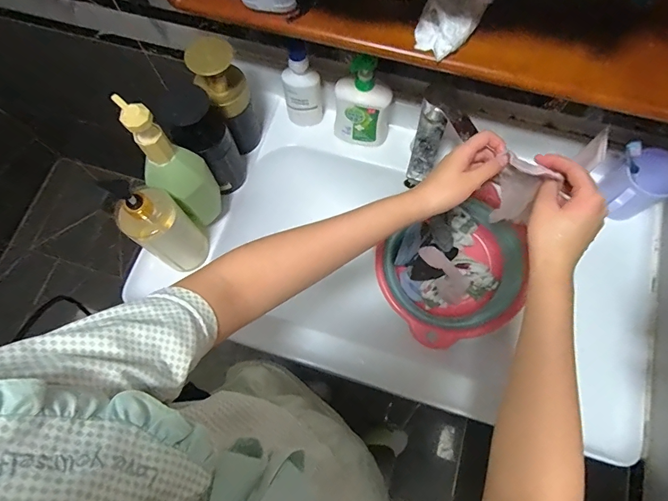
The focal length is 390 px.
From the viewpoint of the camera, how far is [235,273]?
36.4cm

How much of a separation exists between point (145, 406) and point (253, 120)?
0.57 meters

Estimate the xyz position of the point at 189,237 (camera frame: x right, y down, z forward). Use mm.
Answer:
(-221, -19, 603)

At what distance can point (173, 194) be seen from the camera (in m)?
0.56

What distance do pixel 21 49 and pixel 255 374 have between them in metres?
0.99

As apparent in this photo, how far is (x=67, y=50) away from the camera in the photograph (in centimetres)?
94.9

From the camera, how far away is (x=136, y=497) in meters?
0.22

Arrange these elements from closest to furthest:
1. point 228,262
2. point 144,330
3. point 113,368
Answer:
point 113,368 → point 144,330 → point 228,262

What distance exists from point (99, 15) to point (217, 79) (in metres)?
0.43

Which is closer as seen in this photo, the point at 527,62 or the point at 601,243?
the point at 527,62

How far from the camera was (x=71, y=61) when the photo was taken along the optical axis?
967 millimetres

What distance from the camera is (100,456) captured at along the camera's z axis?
21.3cm

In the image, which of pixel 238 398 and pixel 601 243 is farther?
pixel 601 243

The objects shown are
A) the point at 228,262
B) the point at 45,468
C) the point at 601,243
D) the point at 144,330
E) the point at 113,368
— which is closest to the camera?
the point at 45,468

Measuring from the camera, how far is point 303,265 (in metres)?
0.39

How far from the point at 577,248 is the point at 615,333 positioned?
38.4cm

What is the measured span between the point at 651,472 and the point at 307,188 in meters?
0.71

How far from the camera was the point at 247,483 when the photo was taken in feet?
0.89

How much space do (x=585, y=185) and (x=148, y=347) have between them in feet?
1.32

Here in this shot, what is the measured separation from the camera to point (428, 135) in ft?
2.13

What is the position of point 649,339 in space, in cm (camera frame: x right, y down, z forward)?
(48.9, 13.8, 61.0)

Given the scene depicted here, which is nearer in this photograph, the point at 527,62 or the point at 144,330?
the point at 144,330

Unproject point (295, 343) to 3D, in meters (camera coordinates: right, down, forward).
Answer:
(-0.062, 0.151, 0.639)
